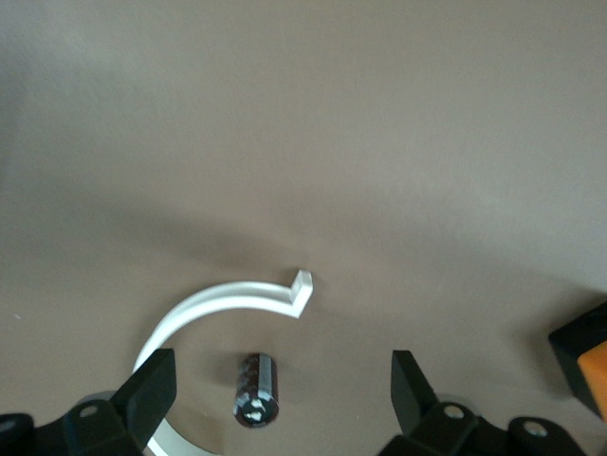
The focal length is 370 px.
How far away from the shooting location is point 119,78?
8.90 inches

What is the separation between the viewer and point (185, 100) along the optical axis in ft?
0.762

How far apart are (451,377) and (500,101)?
0.214m

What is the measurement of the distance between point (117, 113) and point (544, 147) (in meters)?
0.291

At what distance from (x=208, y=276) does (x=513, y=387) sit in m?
0.265

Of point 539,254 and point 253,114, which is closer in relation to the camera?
point 253,114

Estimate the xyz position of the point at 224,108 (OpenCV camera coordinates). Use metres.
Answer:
(-0.053, -0.079, 0.236)

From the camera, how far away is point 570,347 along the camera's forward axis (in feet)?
0.889

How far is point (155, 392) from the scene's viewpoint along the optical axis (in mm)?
131

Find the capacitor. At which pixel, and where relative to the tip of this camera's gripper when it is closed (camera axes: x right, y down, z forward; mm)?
(257, 389), offset (-21, 40, 73)

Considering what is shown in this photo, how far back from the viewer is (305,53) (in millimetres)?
232

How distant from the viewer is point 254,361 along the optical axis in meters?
0.267

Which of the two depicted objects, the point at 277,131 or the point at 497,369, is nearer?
the point at 277,131

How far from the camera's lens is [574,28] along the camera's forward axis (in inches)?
9.54

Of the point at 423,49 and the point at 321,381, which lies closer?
the point at 423,49

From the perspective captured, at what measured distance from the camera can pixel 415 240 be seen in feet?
0.877

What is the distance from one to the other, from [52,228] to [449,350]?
303 millimetres

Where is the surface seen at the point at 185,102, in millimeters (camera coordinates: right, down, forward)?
(-77, -82, 232)
